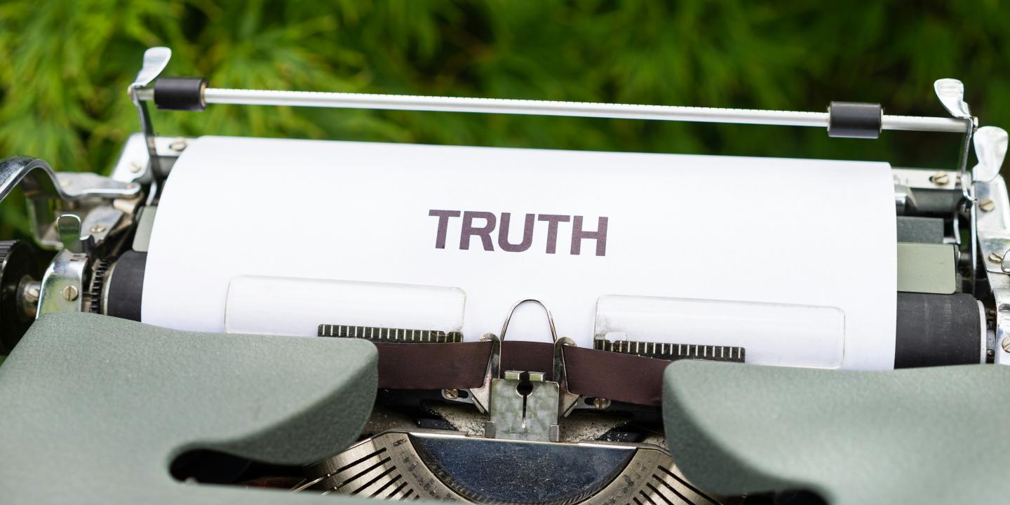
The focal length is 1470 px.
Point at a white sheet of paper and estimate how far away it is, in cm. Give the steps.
Location: (633, 192)
Edge pixels: (158, 217), (895, 243)
Size in pixels = sqrt((895 - 158)^2 + (243 - 217)^2) = 737 px
Actual size: about 20.7 cm
Distance = focal length * actual size / size in pixels = 1470 * 20.7 / 737 = 41.3 cm
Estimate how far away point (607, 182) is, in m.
0.422
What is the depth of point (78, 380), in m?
0.370
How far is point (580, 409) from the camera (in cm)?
40.9
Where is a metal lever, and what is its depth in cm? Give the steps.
Location: (135, 89)
Edge pixels: (149, 48), (151, 174)
Size in pixels = sqrt((151 - 149)^2 + (174 - 48)^2) = 126 px
Actual size: about 4.0 cm
Distance = focal length * actual size / size in pixels = 1470 * 4.0 / 126 = 46.7 cm
